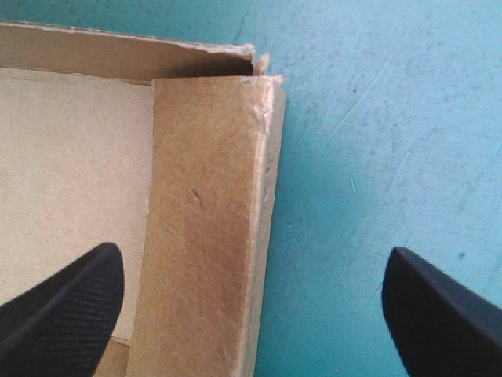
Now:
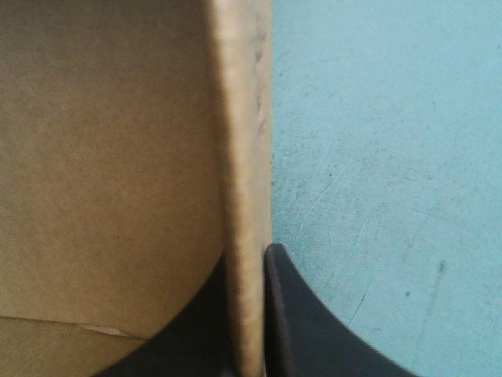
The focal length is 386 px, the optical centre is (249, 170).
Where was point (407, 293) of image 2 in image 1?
[462, 254]
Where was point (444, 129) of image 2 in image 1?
out of view
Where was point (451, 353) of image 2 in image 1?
out of view
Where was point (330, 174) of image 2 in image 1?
[354, 90]
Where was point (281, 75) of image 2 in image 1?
out of view
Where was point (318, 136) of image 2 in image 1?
[337, 31]
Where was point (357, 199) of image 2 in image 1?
[394, 125]
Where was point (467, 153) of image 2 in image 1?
out of view
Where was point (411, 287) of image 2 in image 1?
[468, 246]
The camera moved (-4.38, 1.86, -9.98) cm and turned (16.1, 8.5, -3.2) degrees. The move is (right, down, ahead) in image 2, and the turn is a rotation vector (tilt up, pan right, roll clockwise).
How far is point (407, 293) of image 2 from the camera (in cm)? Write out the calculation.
Match in image 1: (462, 254)
Lens distortion: small
Without the rotation = (462, 254) rotated by (-16.1, -8.5, 3.2) degrees = (403, 379)
Disparity in y = 379 - 293 = 86 px
Pixels from centre = 379 - 170 = 209 px
Depth = (focal length * move down - pixels from centre * move ahead) / disparity = (386 * 1.86 - 209 * (-9.98)) / 86 = (717.96 - (-2085.82)) / 86 = 2803.78 / 86 = 32.6 cm
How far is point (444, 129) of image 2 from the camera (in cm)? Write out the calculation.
Match in image 1: out of view, so can't triangulate
Estimated depth ≈ 35.4 cm
